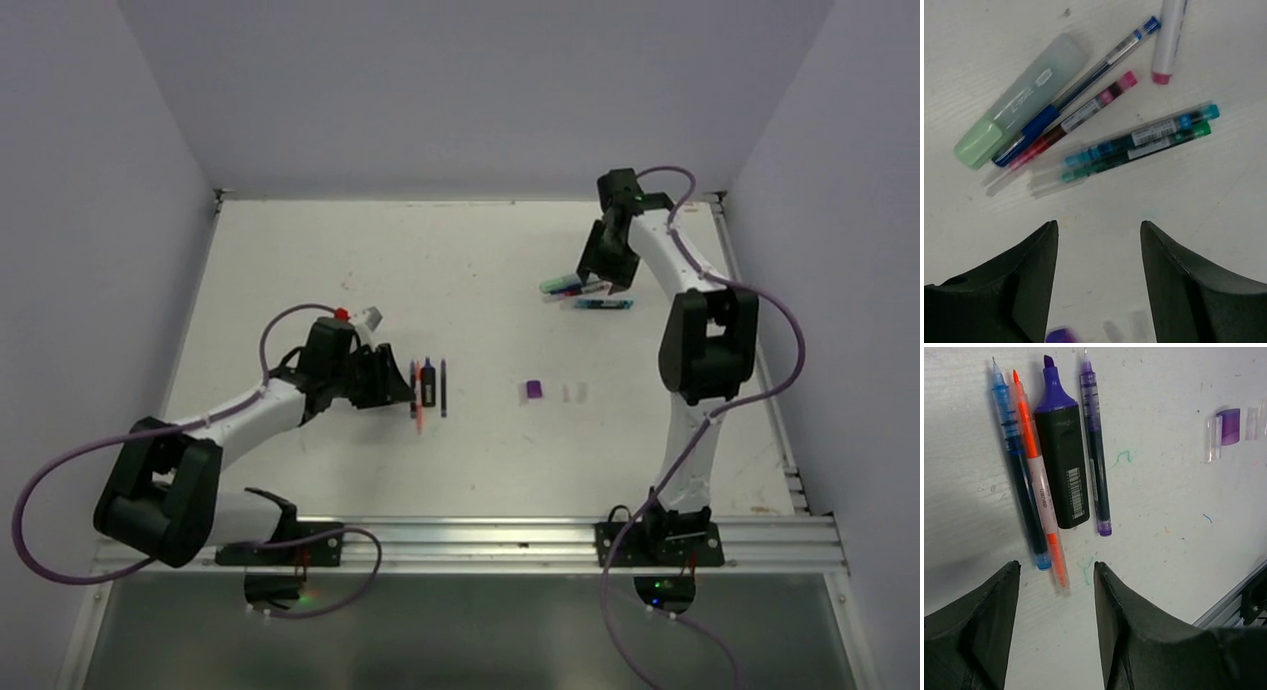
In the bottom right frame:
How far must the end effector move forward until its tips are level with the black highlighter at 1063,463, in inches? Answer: 2.2 in forward.
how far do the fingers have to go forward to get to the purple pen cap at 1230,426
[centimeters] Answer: 16.7 cm or so.
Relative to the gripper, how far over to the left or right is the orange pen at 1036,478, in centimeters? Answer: Looks like 1.5 cm to the left.
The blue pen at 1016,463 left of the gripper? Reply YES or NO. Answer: YES
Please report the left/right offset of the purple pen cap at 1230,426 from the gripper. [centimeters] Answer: Something like 15.6 cm to the right.
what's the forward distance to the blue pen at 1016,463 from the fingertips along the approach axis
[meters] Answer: Roughly 0.048 m.
